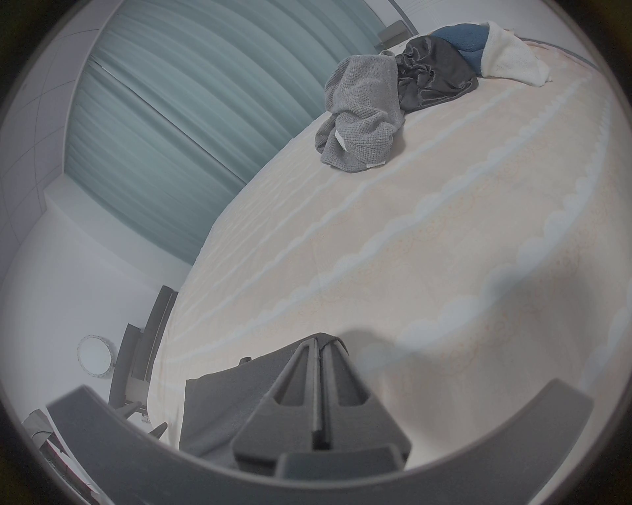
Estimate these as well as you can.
Any idea how far the point at (408,106) is from the point at (287,151) (centimetres)?

I get 66.4 cm.

In this photo, does the point at (408,106) lie less than 9.4 cm from the point the shot was taken from?

no

How far back from the lens is the point at (387,198) (centimetres)?

About 15.2 cm.

What distance is the point at (162,226) from the camera at (centimetres)?

158.7 cm.

For this image, determine the depth of the point at (299,115). Measure in centimetres.

About 103.5 cm.

How far back from the lens is the point at (410,395) (centimetres)?

6.6 cm.

Estimate depth: the point at (287,151). Measure in centimetres.

The point at (287,151) sits about 74.1 cm away.

Along the viewing direction, how far away is the point at (165,275) (centimetres)?

It's about 179.8 cm away.

